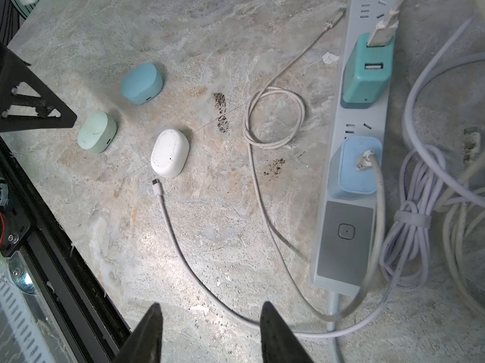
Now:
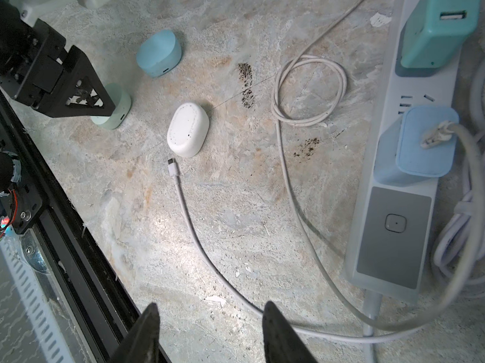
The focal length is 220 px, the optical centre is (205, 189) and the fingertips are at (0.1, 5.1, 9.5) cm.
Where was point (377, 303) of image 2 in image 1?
[337, 302]
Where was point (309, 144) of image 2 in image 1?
[277, 164]
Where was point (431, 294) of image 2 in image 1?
[381, 291]
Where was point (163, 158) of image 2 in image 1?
[148, 179]
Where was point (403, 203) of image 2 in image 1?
[352, 214]
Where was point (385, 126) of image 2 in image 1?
[334, 149]
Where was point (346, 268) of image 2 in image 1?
[310, 272]
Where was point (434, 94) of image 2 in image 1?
[371, 122]
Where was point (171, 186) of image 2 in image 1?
[155, 204]
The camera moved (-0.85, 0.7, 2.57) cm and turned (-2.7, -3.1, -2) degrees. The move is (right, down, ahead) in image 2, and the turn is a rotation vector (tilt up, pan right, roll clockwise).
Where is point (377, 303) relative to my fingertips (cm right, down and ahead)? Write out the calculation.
Match in image 1: (337, 302)
Lens distortion: small
Corrected for the turn = (337, 302) rotated by (2.7, 3.1, 2) degrees = (346, 297)
Parallax in x = 346 - 377 = -31 px
Pixels from centre = 346 - 205 = 141 px
Depth = (focal length * move right - pixels from centre * move ahead) / parallax = (220 * (-0.85) - 141 * 2.57) / (-31) = (-187 - 362.37) / (-31) = -549.37 / (-31) = 17.7 cm
Right of the camera ≈ 13.9 cm
Down from the camera ≈ 8.6 cm
Offset = (right, down, depth) - fingertips = (13.9, 8.6, 17.7) - (0.1, 5.1, 9.5) = (13.8, 3.5, 8.2) cm
Between the fingers? no
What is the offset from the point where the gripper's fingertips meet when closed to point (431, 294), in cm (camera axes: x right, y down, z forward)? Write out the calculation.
Match in image 1: (381, 291)
Lens distortion: small
Corrected for the turn = (381, 291) rotated by (2.7, 3.1, 2) degrees = (394, 289)
Parallax in x = 394 - 431 = -37 px
Pixels from centre = 394 - 205 = 189 px
Depth = (focal length * move right - pixels from centre * move ahead) / parallax = (220 * (-0.85) - 189 * 2.57) / (-37) = (-187 - 485.73) / (-37) = -672.73 / (-37) = 18.2 cm
Right of the camera ≈ 18.8 cm
Down from the camera ≈ 8.2 cm
Offset = (right, down, depth) - fingertips = (18.8, 8.2, 18.2) - (0.1, 5.1, 9.5) = (18.7, 3.1, 8.7) cm
Between the fingers? no
